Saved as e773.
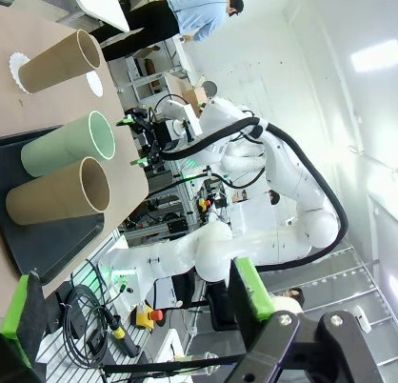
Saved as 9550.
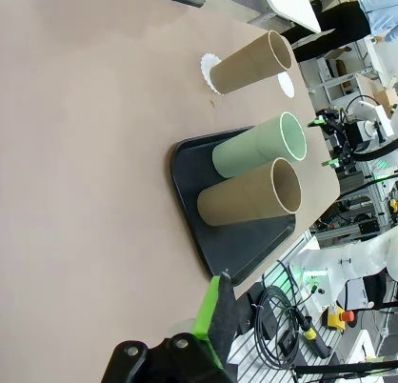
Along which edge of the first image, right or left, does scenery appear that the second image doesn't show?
right

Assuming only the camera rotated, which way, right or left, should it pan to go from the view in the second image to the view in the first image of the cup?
right

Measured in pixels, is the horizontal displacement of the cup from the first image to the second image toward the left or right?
right

